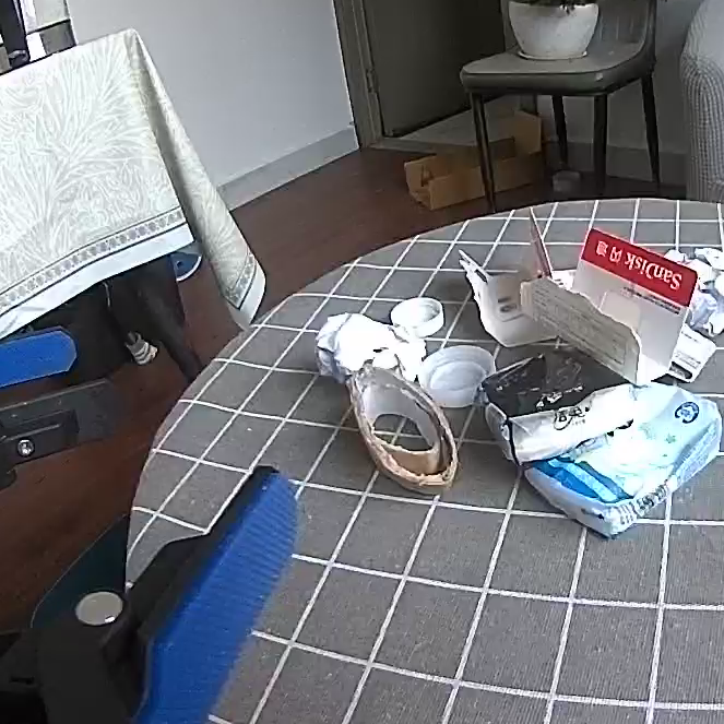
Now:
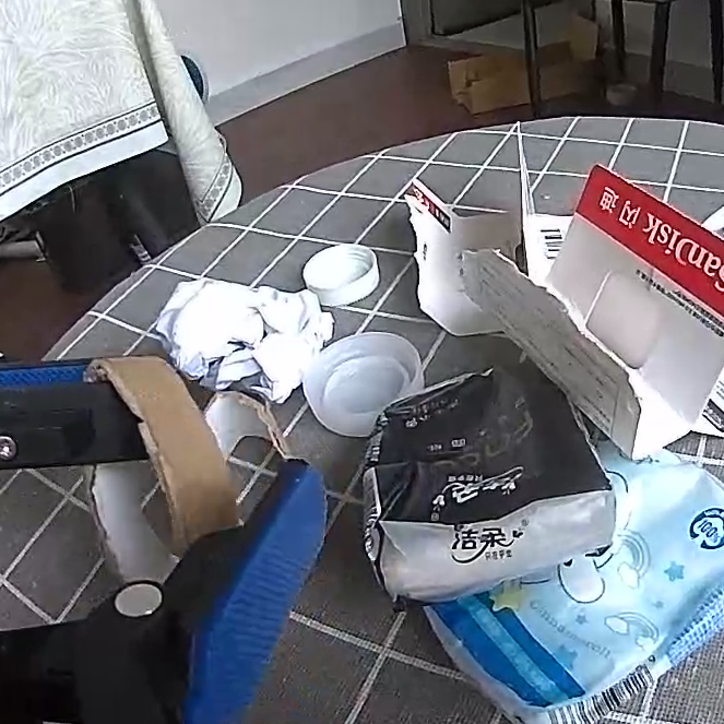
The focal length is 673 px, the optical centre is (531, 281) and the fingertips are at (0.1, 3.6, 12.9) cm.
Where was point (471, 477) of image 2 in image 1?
[554, 392]
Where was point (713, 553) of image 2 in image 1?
[690, 425]
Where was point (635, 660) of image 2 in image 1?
[656, 481]
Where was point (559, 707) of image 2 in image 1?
[621, 505]
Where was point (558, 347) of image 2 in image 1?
[588, 328]
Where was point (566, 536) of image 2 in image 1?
[611, 413]
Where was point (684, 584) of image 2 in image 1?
[676, 445]
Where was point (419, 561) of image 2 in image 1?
[537, 434]
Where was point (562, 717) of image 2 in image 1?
[624, 512]
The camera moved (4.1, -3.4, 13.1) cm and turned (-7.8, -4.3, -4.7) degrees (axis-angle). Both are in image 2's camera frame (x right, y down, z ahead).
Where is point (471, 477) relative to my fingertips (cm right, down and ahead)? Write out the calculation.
Match in image 1: (554, 392)
Lens distortion: small
With the camera's turn undone = (554, 392) rotated by (7.8, 4.3, 4.7) degrees = (599, 303)
Disparity in y = 303 − 477 = -174 px
Pixels from centre = 303 − 281 = 22 px
Depth = (focal length × move down − pixels from centre × move ahead) ÷ disparity = (673 × (-3.4) − 22 × 13.1) ÷ (-174) = (-2288.2 − 288.2) ÷ (-174) = -2576.4 ÷ (-174) = 14.8 cm
Right of the camera = (x − centre x) × depth ÷ focal length = (471 − 531) × 14.8 ÷ 673 = -1.3 cm
Down from the camera = (y − centre y) × depth ÷ focal length = (477 − 281) × 14.8 ÷ 673 = 4.3 cm
From the fingertips = (right, down, depth) − fingertips = (-1.3, 4.3, 14.8) − (0.1, 3.6, 12.9) = (-1.4, 0.7, 1.9) cm
If I closed now, would that point be between the fingertips? no
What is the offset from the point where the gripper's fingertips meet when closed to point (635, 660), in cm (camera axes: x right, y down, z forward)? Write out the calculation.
Match in image 1: (656, 481)
Lens distortion: too large to triangulate
Depth ≈ 12.8 cm
Right of the camera ≈ 2.2 cm
Down from the camera ≈ 8.2 cm
From the fingertips = (right, down, depth) − fingertips = (2.2, 8.2, 12.8) − (0.1, 3.6, 12.9) = (2.1, 4.6, -0.1) cm
If I closed now, would that point be between the fingertips? no
